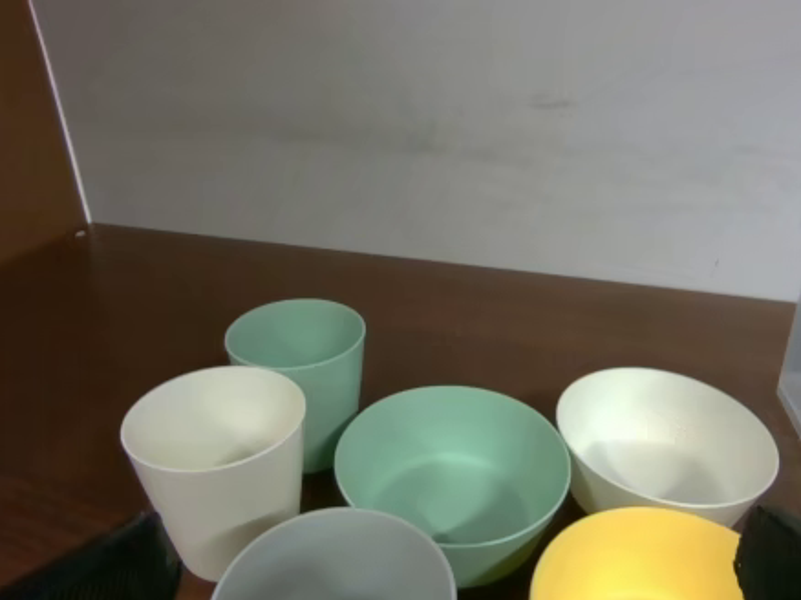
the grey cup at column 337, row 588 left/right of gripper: left
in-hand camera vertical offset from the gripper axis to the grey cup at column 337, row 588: 116 millimeters down
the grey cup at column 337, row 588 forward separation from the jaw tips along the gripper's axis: 90 millimeters
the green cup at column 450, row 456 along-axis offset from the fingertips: 224 millimeters
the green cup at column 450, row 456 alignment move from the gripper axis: 7 millimeters to the left, 158 millimeters down
